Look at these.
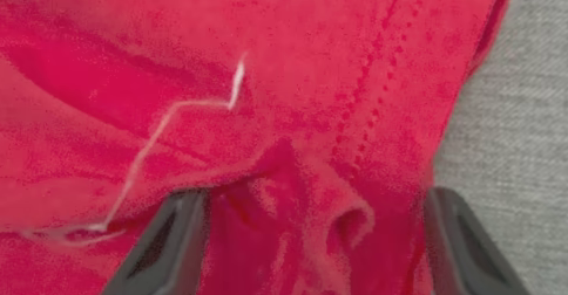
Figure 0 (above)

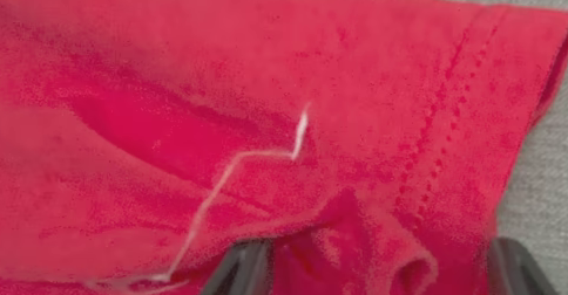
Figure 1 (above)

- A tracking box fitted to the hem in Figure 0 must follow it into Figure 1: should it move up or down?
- Down.
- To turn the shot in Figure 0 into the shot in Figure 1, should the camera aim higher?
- Yes.
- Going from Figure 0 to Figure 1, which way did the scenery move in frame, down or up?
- Down.
